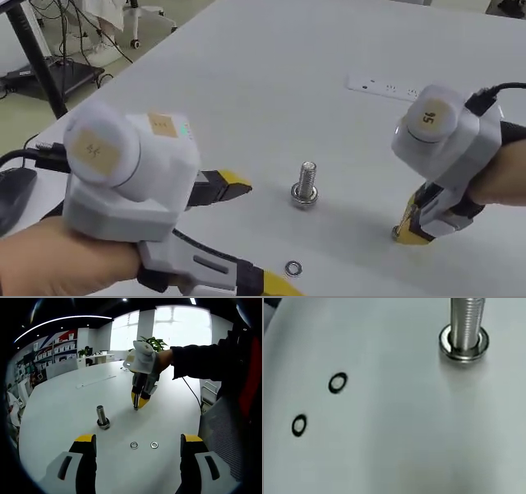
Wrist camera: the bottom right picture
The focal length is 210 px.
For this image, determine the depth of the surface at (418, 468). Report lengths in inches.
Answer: 5.2in.
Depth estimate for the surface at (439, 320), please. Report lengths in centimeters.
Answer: 17.6cm.
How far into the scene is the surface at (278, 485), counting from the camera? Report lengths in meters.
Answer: 0.156m.
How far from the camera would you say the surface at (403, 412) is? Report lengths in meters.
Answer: 0.149m.
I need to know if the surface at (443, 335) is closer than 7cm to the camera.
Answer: No.
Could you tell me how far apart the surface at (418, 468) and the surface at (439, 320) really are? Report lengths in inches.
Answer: 4.9in.
